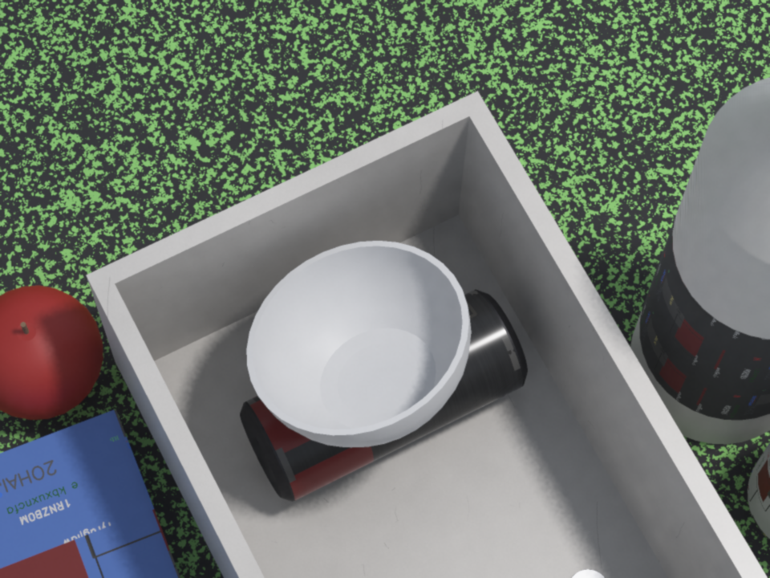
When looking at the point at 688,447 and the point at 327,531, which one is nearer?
the point at 688,447

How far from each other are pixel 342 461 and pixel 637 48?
29.0 centimetres

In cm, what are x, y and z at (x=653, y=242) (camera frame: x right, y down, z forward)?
(13.8, -2.4, 107.9)

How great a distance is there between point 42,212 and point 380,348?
0.680ft

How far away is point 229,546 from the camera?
89.6 cm

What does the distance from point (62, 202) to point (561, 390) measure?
0.275 metres

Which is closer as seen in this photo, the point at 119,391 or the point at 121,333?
the point at 121,333

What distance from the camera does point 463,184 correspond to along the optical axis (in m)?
1.040

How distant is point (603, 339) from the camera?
932 millimetres

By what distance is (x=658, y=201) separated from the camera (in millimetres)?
1087

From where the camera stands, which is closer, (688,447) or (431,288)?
(688,447)

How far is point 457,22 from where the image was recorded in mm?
1123

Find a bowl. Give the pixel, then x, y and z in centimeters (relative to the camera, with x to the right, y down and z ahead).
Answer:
(360, 343), at (-1.2, 2.6, 99.6)

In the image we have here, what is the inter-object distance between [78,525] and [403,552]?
0.157 metres

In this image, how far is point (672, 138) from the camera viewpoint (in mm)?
1100

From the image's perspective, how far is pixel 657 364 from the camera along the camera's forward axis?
996 millimetres

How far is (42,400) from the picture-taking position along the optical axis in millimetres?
999

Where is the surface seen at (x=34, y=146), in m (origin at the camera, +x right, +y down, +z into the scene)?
(-0.183, -0.074, 1.094)
